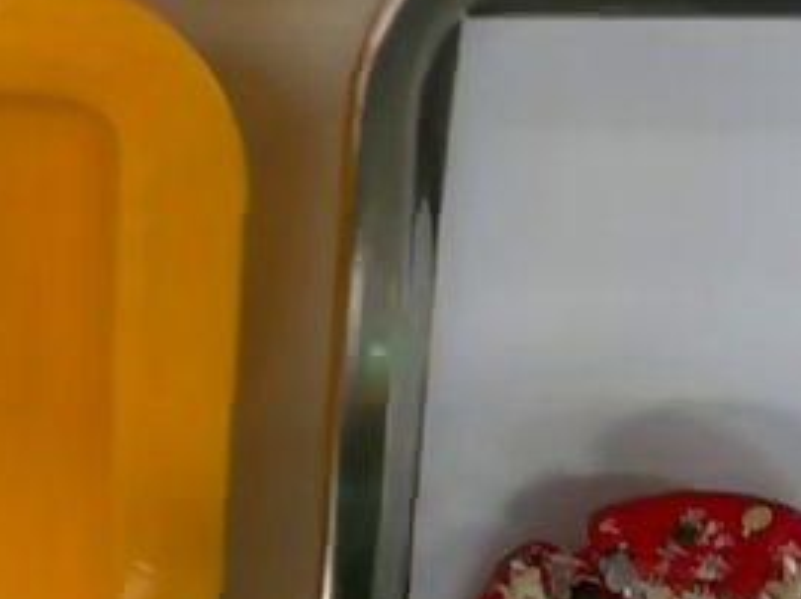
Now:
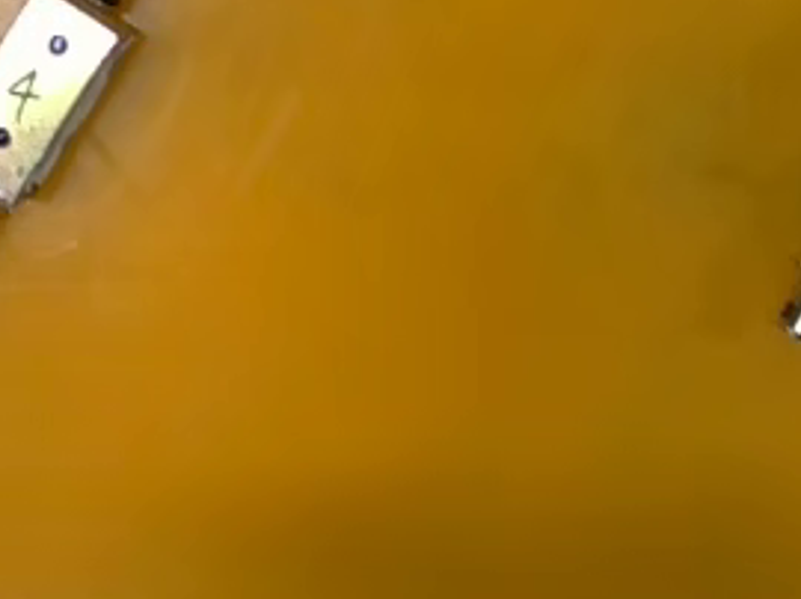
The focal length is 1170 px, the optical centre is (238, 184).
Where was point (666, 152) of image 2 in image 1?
out of view
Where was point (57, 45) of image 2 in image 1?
out of view
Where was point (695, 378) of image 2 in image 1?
out of view
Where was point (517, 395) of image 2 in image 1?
out of view
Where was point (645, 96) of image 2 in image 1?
out of view
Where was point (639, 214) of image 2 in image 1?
out of view
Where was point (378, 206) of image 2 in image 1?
out of view
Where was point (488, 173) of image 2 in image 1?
out of view
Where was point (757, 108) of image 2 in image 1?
out of view
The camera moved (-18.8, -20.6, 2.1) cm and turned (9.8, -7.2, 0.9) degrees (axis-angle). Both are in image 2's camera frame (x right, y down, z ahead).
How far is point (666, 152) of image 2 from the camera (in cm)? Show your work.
Same point in image 1: out of view, so can't triangulate
Estimated depth ≈ 17.3 cm
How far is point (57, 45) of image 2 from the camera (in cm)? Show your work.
Same point in image 1: out of view, so can't triangulate
Estimated depth ≈ 16.0 cm
